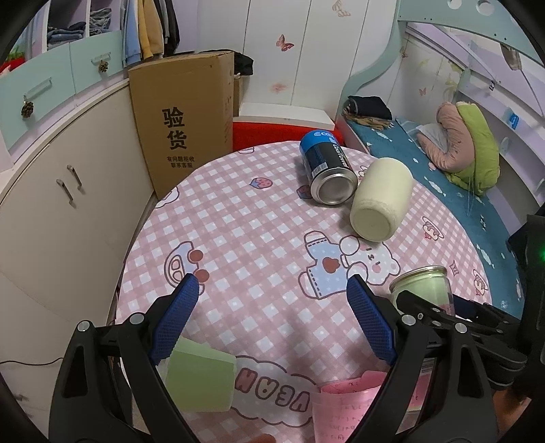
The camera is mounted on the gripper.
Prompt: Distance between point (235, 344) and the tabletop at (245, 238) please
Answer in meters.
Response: roughly 0.117 m

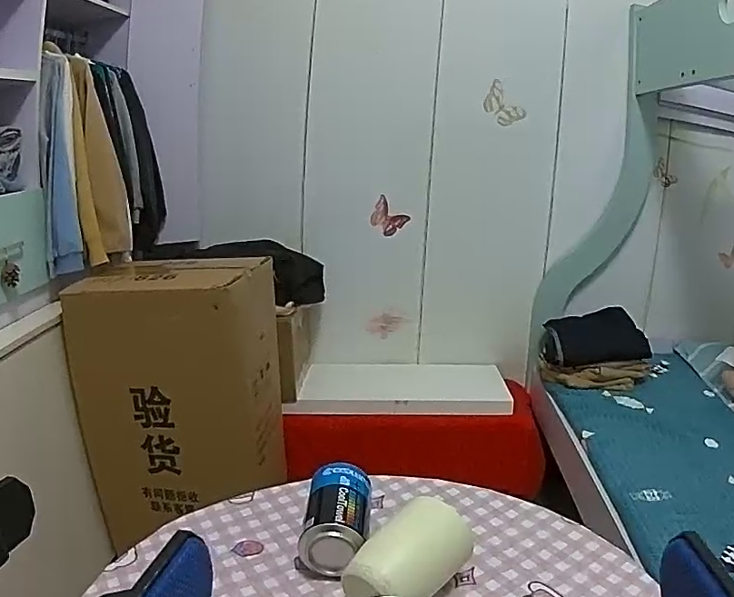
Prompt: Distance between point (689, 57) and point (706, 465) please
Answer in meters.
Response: roughly 1.043 m

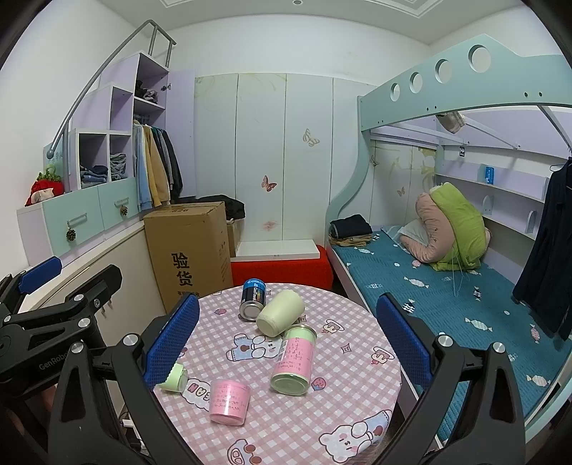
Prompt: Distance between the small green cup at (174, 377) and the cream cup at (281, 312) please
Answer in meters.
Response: roughly 0.264 m

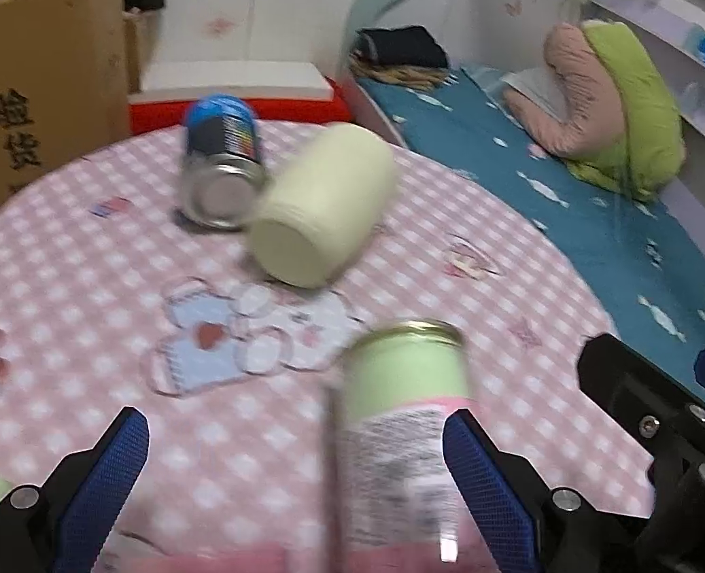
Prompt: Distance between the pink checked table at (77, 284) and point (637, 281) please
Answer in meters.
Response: roughly 1.149 m

